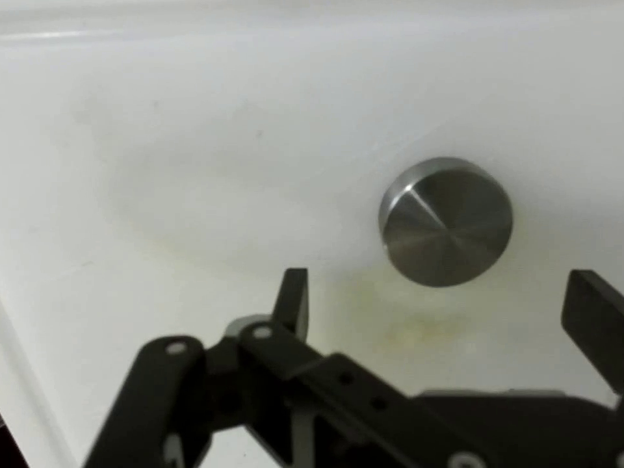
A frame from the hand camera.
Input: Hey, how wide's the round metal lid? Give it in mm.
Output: 45mm
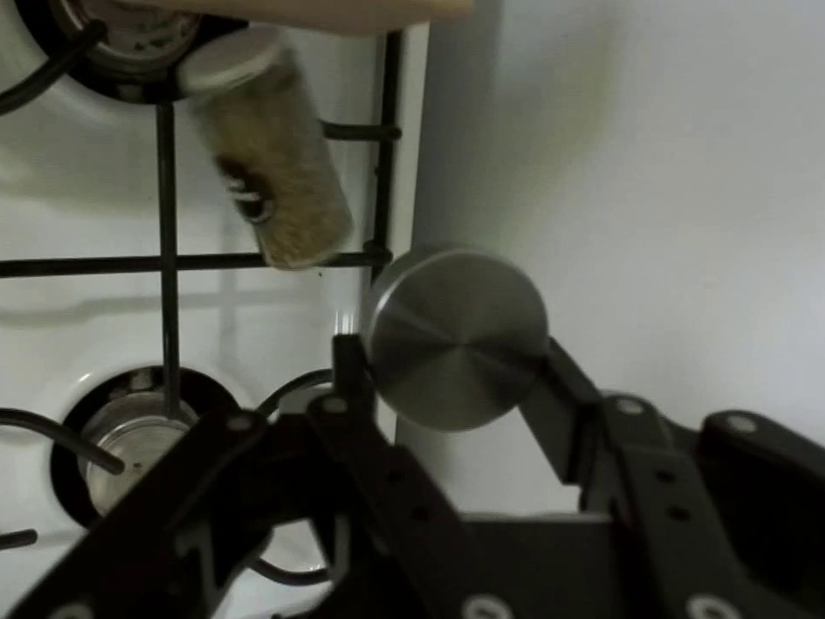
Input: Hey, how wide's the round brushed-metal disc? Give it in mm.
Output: 44mm
